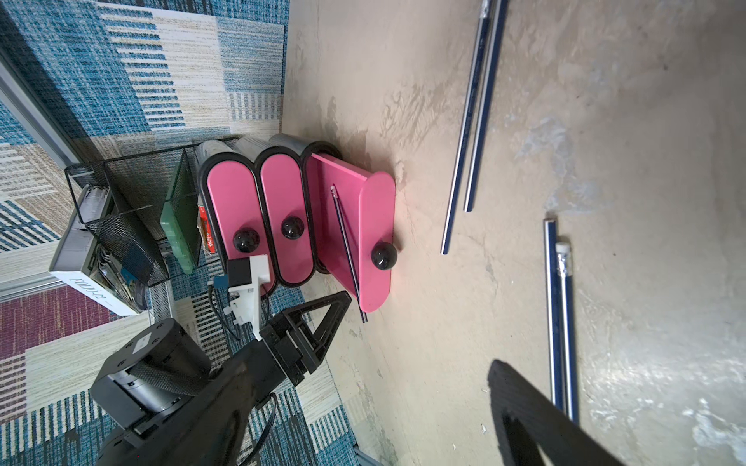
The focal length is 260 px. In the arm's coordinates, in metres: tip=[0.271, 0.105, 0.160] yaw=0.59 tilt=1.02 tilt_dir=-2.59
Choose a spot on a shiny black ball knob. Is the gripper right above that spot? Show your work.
Shiny black ball knob: at (384, 254)
Spot straight below the gripper: (568, 265)
Error right in the image ≈ -0.160 m
Error up in the image ≈ -0.063 m (measured in the arm's xy plane; from this camera angle, the point appears above the landing spot)
Image right, in the arm's axes = (cos(yaw), sin(yaw)) = (cos(0.59), sin(0.59)) = (0.831, 0.556)
Image up, in the arm's axes = (-sin(yaw), cos(yaw)) = (-0.556, 0.831)
Move = error right · image right + error up · image up = -0.160 · (0.831, 0.556) + (-0.063) · (-0.556, 0.831) = (-0.098, -0.141) m
Goal = tip + move = (0.271, 0.105) + (-0.098, -0.141) = (0.173, -0.036) m
Distance to move = √((-0.098)² + (-0.141)²) = 0.172 m
Lined up (within 0.02 m)? 0.172 ≥ 0.02, so no
